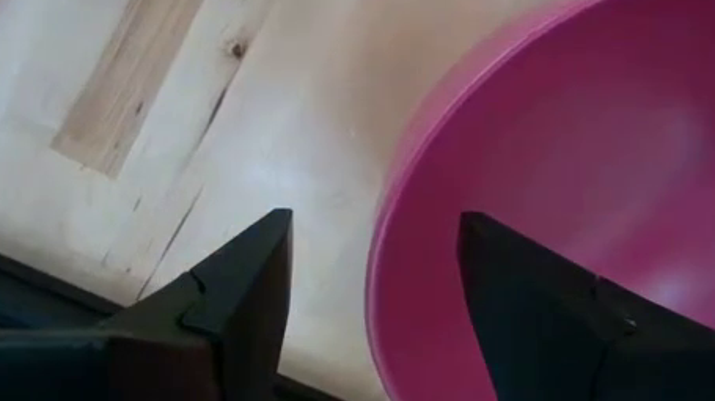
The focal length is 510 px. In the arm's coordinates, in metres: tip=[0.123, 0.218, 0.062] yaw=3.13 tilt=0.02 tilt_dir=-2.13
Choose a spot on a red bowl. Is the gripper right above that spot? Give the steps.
Red bowl: at (626, 126)
Spot straight below the gripper: (381, 218)
Offset right in the image ≈ 0.084 m
Offset up in the image ≈ 0.007 m
Image right, in the arm's axes = (cos(yaw), sin(yaw)) = (cos(3.13), sin(3.13)) = (-1.000, 0.012)
Image up, in the arm's axes = (-sin(yaw), cos(yaw)) = (-0.012, -1.000)
Move = offset right × image right + offset up × image up = 0.084 × (-1.000, 0.012) + 0.007 × (-0.012, -1.000) = (-0.084, -0.006) m
Goal = tip + move = (0.123, 0.218) + (-0.084, -0.006) = (0.039, 0.212) m
Distance to move = √((-0.084)² + (-0.006)²) = 0.084 m
Lined up (within 0.02 m)? 0.084 ≥ 0.02, so no
